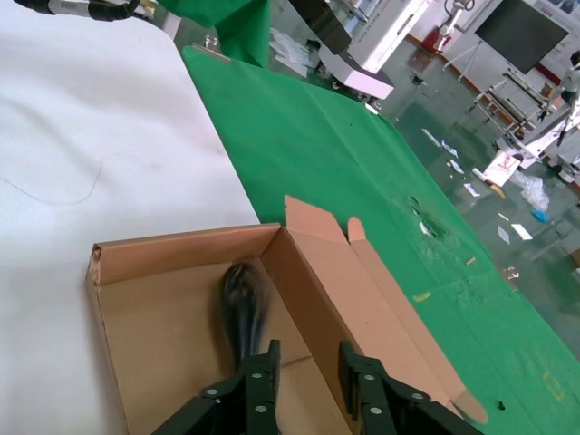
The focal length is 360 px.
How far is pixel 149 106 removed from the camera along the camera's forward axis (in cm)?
45.9

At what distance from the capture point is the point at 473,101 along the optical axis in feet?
19.137

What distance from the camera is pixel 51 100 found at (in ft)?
1.219

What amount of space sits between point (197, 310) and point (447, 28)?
6573mm

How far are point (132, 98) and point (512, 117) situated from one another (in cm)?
629.8

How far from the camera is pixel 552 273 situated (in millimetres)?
3217

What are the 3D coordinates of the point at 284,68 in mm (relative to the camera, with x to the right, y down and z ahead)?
(-62, -1207, 2820)

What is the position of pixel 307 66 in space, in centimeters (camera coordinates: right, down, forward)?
(13.8, -134.6, 310.6)

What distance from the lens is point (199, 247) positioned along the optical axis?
31.0 centimetres

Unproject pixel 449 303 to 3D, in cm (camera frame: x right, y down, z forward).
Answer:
(24.9, 13.1, 55.7)

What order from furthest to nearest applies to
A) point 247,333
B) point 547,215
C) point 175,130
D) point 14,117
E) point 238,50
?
point 547,215 → point 238,50 → point 175,130 → point 14,117 → point 247,333

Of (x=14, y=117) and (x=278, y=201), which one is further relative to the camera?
(x=278, y=201)

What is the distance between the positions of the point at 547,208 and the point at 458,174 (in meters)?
1.826

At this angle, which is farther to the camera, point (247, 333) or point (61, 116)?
point (61, 116)

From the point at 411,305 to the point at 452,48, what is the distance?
6850mm

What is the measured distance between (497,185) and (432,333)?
399.1cm

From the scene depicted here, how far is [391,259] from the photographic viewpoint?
546mm

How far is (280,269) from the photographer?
0.364 meters

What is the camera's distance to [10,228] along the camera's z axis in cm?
26.7

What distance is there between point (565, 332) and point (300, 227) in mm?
3115

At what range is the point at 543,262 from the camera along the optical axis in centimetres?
327.2

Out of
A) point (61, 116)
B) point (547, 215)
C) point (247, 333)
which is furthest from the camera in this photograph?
point (547, 215)

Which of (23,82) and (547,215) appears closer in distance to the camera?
(23,82)
